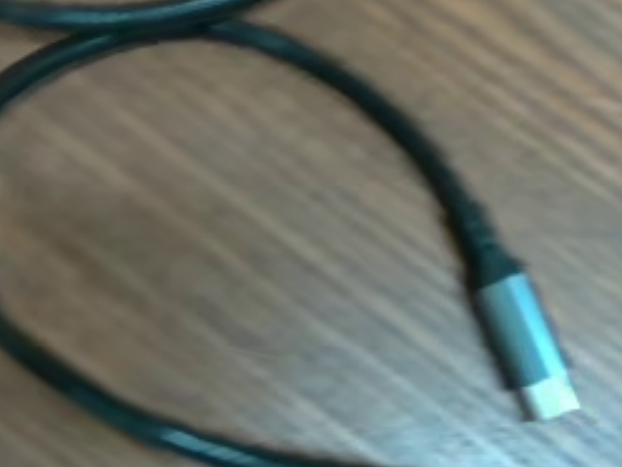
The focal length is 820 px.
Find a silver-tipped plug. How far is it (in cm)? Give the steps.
Location: (517, 327)
Edge pixels: (496, 279), (554, 415)
Apparent span = √((554 - 496)² + (415 - 279)²) = 148 px
Actual span ≈ 2.8 cm
Distance = focal length × actual span / apparent span = 820 × 2.8 / 148 = 15.5 cm
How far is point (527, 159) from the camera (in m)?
0.166
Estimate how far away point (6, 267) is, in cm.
14.4
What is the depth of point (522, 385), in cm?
15.4
